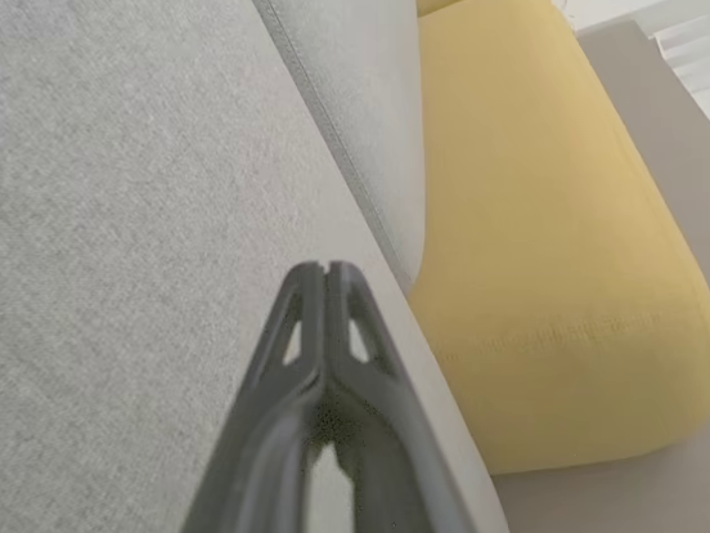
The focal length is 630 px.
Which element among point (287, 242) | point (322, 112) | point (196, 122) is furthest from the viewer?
point (322, 112)

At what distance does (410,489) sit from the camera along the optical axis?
0.214ft

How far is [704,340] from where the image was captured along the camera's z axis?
0.79 metres

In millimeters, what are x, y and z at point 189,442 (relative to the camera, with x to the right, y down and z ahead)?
(-56, 60, 215)

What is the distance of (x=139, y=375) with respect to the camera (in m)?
0.20

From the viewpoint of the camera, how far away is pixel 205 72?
0.940 ft

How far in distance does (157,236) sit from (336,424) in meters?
0.16

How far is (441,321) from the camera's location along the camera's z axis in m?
0.84

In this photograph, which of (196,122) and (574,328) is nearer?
(196,122)

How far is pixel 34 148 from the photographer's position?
17.6 cm

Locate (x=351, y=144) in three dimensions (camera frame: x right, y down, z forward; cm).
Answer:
(-0.3, -12.9, 66.1)

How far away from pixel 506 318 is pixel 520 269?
77mm

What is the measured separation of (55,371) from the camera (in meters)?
0.17

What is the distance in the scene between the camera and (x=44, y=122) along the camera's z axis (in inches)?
7.17

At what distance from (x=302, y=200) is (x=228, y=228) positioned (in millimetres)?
97

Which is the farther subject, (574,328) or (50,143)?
(574,328)

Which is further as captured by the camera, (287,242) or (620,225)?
(620,225)

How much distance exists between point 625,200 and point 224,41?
72.2 centimetres

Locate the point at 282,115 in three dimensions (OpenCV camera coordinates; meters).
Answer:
(-0.044, -0.092, 0.377)

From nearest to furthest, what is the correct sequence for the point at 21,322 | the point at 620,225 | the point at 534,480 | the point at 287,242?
the point at 21,322 < the point at 287,242 < the point at 620,225 < the point at 534,480

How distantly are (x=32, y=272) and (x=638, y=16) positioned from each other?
2034mm

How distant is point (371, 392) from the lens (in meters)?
0.08

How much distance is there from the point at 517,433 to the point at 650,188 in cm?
40.8
